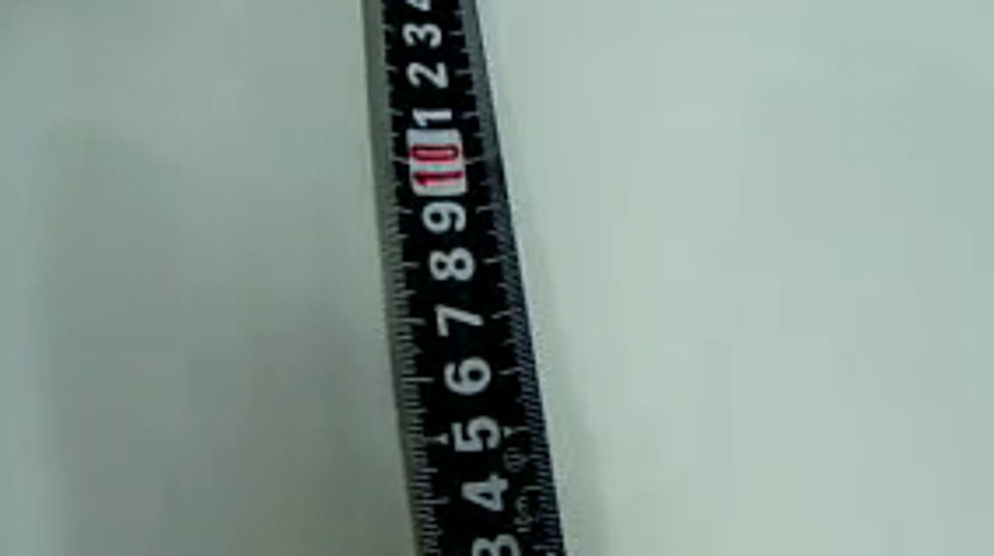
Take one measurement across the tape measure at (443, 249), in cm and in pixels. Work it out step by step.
Physical size ~ 2.2 cm
Opposite edges: (387, 259), (512, 239)
Size in pixels = sqrt((512 - 387)**2 + (259 - 239)**2) = 127 px
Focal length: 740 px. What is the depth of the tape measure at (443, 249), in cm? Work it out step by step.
Depth = focal length * physical size / size in pixels = 740 * 2.2 / 127 = 12.8 cm
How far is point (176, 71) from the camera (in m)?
0.154
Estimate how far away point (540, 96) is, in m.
0.147
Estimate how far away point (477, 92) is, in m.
0.135
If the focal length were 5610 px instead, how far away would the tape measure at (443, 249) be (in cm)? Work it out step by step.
Depth = focal length * physical size / size in pixels = 5610 * 2.2 / 127 = 97.2 cm
